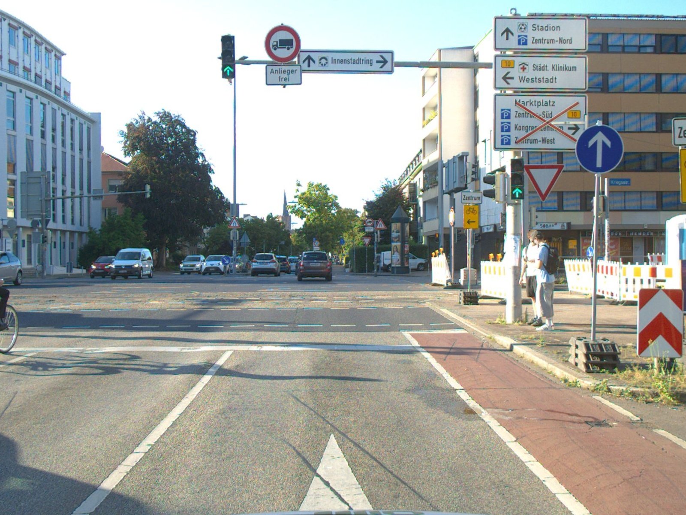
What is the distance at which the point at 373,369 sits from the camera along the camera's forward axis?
908cm

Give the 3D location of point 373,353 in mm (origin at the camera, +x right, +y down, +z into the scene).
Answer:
(466, 1397, 10587)

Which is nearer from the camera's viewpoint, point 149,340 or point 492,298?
point 149,340

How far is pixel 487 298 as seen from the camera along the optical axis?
813 inches

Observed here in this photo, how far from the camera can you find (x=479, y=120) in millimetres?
57207

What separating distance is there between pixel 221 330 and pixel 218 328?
1.28ft

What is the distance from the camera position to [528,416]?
21.4 feet

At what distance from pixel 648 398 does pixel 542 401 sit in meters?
1.23

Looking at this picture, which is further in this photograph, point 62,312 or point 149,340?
point 62,312

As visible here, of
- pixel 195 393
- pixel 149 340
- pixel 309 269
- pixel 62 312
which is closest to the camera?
pixel 195 393

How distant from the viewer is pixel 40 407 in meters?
6.91

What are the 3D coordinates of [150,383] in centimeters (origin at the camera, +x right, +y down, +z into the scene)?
(-228, 142, 819)

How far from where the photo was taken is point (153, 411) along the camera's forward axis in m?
6.74

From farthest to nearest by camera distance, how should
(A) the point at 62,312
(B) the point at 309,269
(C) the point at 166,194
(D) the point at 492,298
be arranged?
(C) the point at 166,194
(B) the point at 309,269
(D) the point at 492,298
(A) the point at 62,312

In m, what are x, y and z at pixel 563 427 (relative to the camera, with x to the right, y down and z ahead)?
(1.96, 1.44, 6.18)

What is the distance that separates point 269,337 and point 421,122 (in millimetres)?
54765

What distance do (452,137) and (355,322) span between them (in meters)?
46.4

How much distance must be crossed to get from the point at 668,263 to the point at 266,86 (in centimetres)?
1408

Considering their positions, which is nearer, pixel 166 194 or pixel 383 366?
pixel 383 366

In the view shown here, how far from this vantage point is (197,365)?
9.10m

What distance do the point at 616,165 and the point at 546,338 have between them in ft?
12.3

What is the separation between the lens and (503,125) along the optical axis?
14200mm

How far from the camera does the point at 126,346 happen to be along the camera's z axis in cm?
1116
